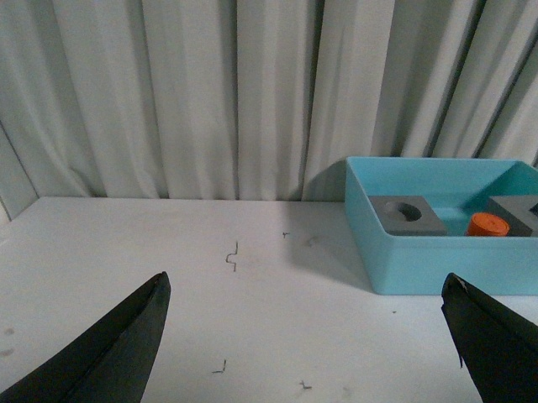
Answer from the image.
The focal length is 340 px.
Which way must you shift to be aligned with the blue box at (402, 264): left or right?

Right

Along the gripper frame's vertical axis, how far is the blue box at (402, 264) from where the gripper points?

Down: 20.0 centimetres

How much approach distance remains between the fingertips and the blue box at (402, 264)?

Approx. 24.4 centimetres

